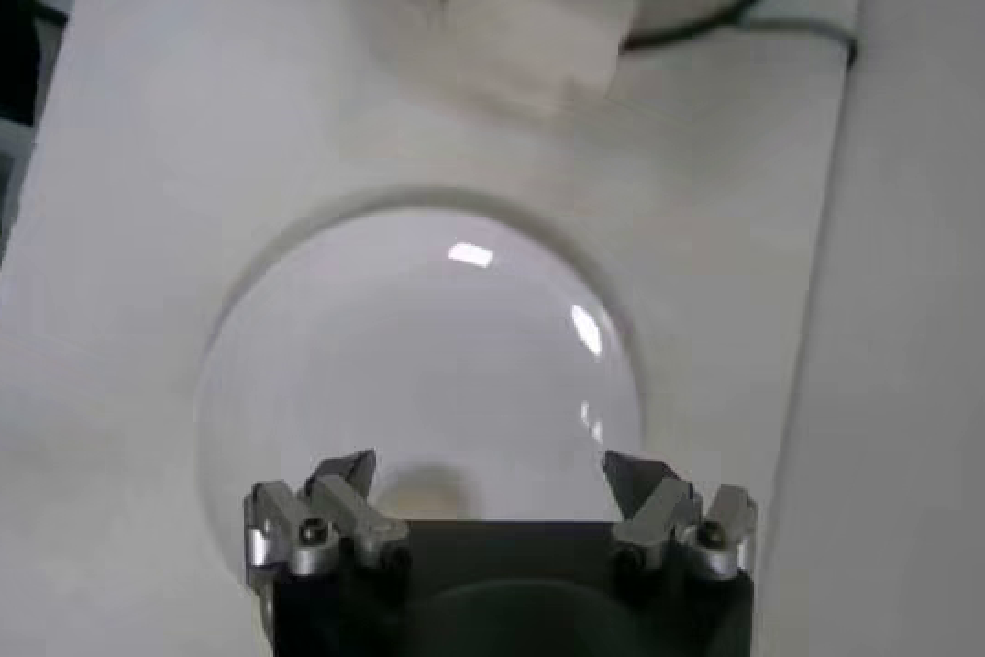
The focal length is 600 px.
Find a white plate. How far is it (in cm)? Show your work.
Position in the image: (422, 344)
Opposite edges: (198, 401), (624, 349)
Span in pixels = √((624 - 198)² + (401 - 349)²) = 429 px
Physical span ≈ 30.1 cm
Distance = focal length × physical span / span in pixels = 600 × 30.1 / 429 = 42.1 cm
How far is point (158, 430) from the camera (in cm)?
40.7
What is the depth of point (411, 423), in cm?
42.7
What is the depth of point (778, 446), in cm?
47.1
